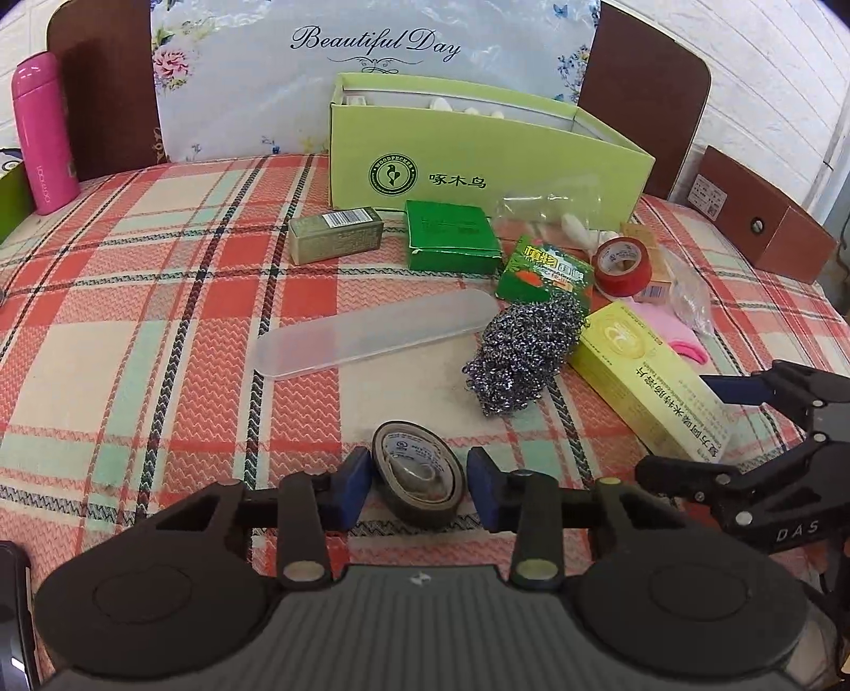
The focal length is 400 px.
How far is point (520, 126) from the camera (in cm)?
24.8
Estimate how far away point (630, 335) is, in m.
0.22
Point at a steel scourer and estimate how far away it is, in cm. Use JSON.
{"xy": [523, 351], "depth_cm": 17.7}
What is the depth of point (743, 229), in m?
0.39
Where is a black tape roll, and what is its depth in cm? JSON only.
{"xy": [417, 479], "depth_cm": 13.9}
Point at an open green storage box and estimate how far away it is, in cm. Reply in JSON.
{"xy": [477, 144], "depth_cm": 25.7}
